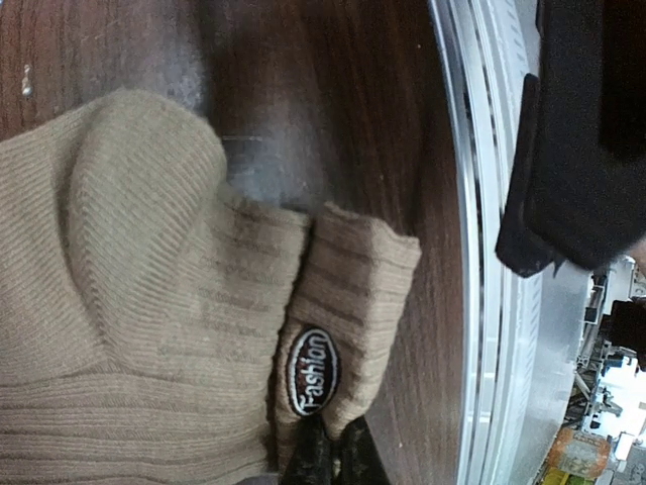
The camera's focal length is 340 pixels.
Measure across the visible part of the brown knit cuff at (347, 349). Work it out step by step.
Physical size ≈ 2.8 cm
Edge pixels: (284, 330), (386, 361)
Apparent size = √((386 - 284)² + (361 - 330)²) = 107 px
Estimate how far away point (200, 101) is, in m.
0.069
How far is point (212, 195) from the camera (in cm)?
6.9
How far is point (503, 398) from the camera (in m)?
0.228
